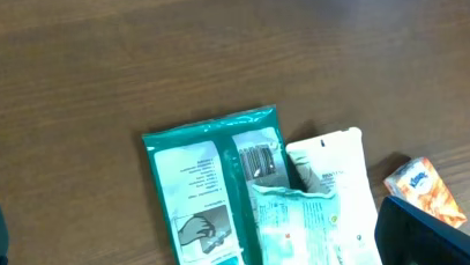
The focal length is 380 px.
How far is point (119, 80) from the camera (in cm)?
38.6
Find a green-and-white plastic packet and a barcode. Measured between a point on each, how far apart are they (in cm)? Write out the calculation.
Green-and-white plastic packet: pixel (327, 156), depth ≈ 37.5 cm
Barcode: pixel (258, 162), depth ≈ 37.4 cm
Gap in the image plane ≈ 7.0 cm
Depth gap = 37.5 − 37.4 = 0.1 cm
Total distance = √(gap in the image plane² + depth gap²) = √(7.0² + 0.1²) = 7.0 cm
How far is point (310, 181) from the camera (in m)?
0.372
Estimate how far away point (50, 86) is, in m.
0.371
